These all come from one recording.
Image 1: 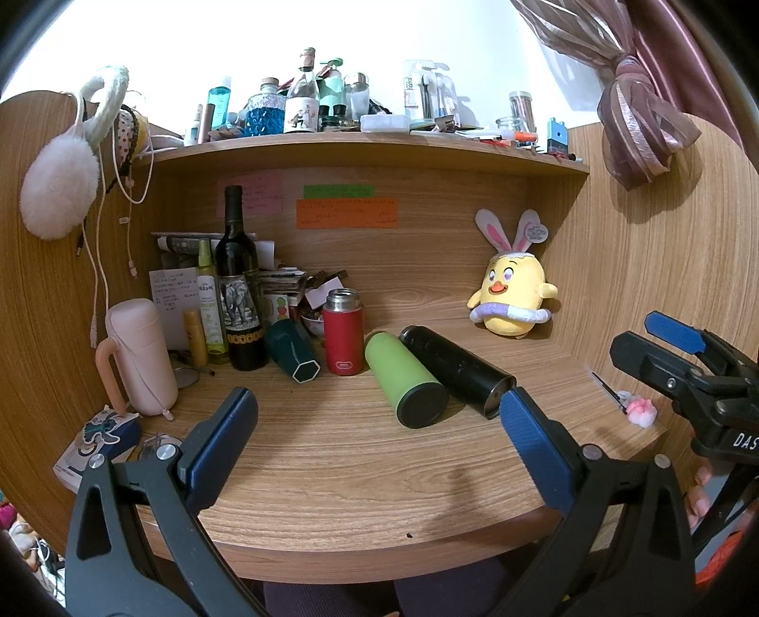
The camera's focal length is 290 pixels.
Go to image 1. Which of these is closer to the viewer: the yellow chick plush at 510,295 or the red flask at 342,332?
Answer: red flask
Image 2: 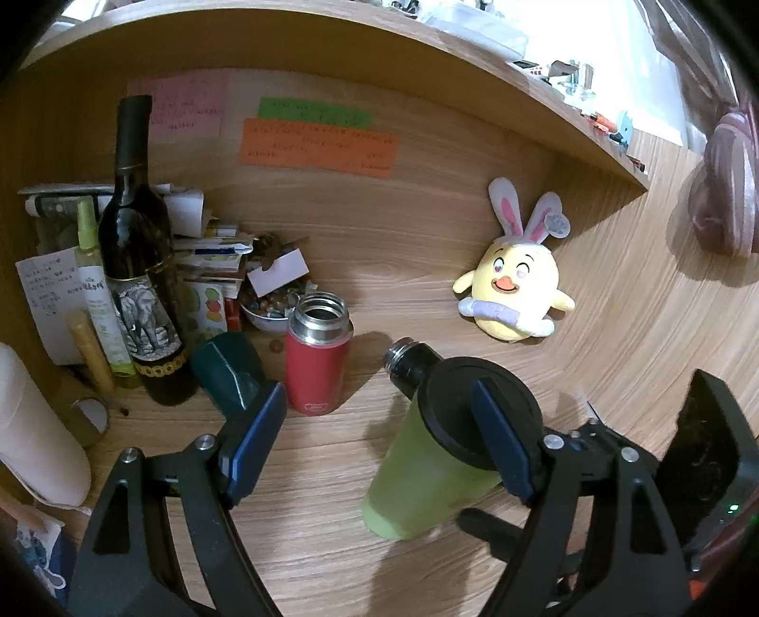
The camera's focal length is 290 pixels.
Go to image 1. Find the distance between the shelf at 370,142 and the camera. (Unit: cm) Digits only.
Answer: 34.5
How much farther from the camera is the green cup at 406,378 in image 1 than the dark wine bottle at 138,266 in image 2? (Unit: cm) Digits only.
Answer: 17.3
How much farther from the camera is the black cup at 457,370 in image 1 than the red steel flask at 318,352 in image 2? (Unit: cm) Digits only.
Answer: 13.0
